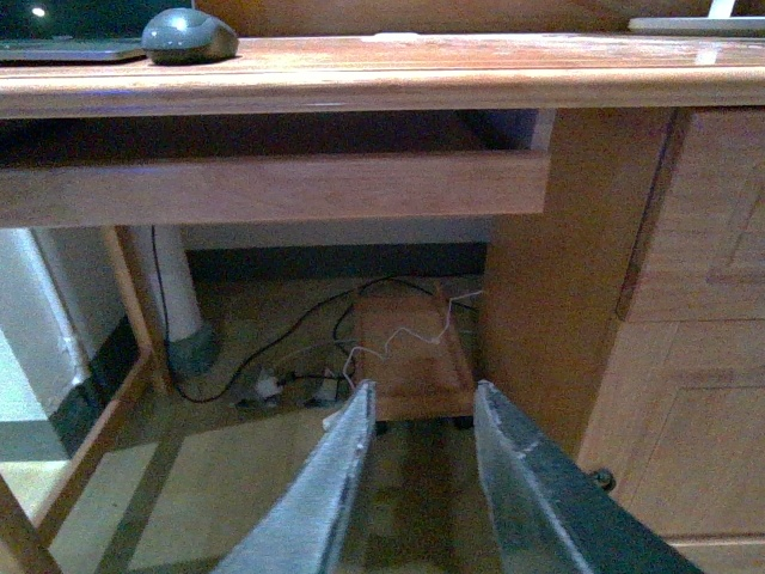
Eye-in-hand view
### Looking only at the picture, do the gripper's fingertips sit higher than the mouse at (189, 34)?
no

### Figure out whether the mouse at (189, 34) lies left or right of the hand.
left

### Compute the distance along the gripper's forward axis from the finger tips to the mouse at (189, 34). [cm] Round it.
approx. 35 centimeters

